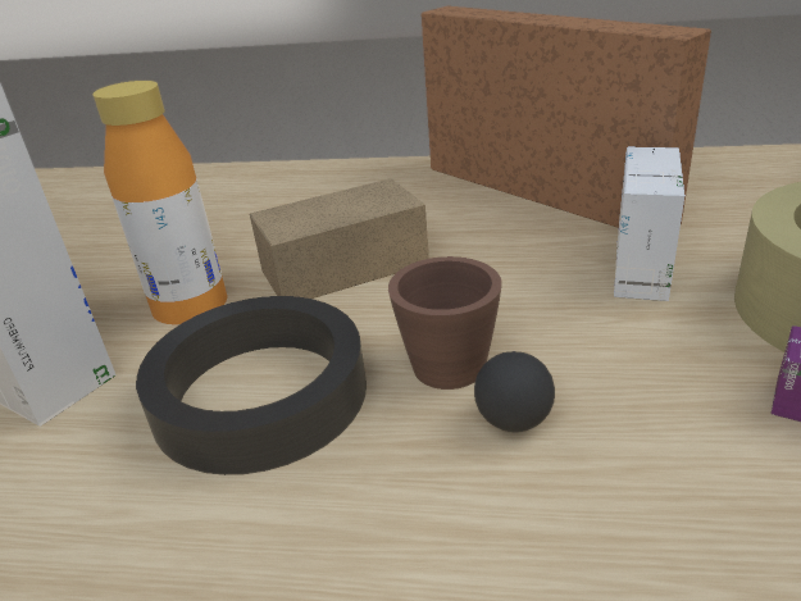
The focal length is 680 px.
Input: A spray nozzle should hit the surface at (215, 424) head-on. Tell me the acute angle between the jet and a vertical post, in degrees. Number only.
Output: 1
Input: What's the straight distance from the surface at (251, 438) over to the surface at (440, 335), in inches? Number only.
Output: 3
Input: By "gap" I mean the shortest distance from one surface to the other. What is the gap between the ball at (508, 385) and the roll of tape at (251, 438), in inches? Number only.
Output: 2
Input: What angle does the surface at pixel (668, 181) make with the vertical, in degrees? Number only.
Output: 90
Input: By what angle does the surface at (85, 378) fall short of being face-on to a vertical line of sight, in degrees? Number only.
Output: 90
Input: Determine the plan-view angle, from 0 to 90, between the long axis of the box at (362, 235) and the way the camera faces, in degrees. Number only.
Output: 69
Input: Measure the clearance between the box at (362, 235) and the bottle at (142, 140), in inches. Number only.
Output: 1
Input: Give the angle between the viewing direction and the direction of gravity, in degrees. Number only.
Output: 58
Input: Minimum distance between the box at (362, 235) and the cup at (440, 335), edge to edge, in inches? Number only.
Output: 3
